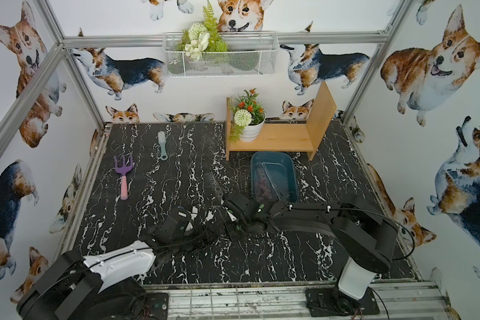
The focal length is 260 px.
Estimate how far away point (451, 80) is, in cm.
73.2
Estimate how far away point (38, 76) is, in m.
0.80
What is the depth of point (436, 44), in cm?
77.3
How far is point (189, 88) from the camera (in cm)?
112.4
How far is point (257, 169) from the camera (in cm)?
106.2
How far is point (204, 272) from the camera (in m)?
0.82
